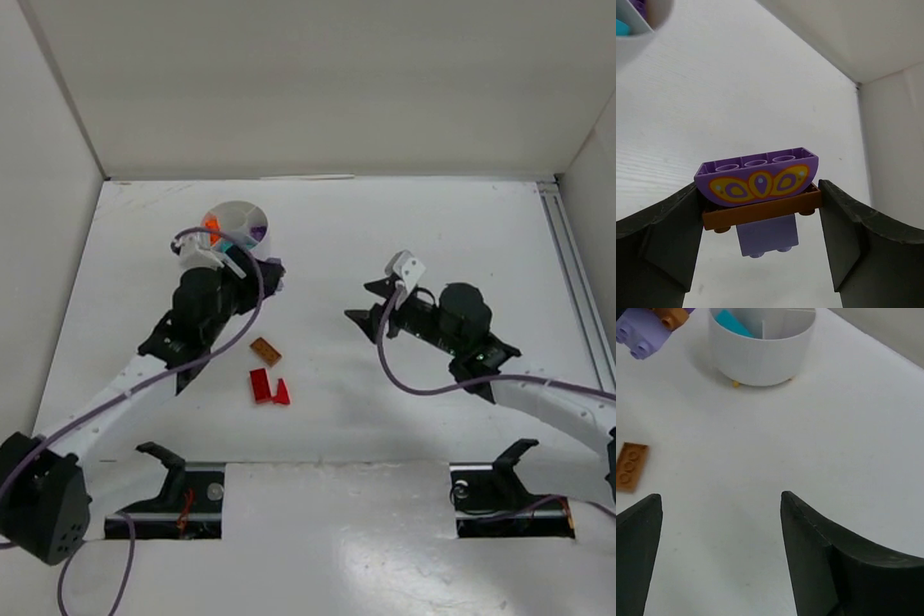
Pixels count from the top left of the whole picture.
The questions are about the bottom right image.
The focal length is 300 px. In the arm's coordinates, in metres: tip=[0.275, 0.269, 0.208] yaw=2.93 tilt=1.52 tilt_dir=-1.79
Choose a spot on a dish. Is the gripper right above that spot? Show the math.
Dish: at (765, 359)
Going straight down, the gripper lands at: (719, 594)
Offset right in the picture ≈ 0.054 m
Offset up in the picture ≈ 0.266 m
Picture right, in the arm's axes = (cos(yaw), sin(yaw)) = (cos(2.93), sin(2.93)) = (-0.978, 0.210)
Picture up, in the arm's axes = (-sin(yaw), cos(yaw)) = (-0.210, -0.978)
Move = offset right * picture right + offset up * picture up = 0.054 * (-0.978, 0.210) + 0.266 * (-0.210, -0.978) = (-0.109, -0.249) m
Goal = tip + move = (0.275, 0.269) + (-0.109, -0.249) = (0.166, 0.020) m
Length of the move = sqrt((-0.109)^2 + (-0.249)^2) = 0.272 m
Lined up (within 0.02 m)? 0.272 >= 0.02, so no
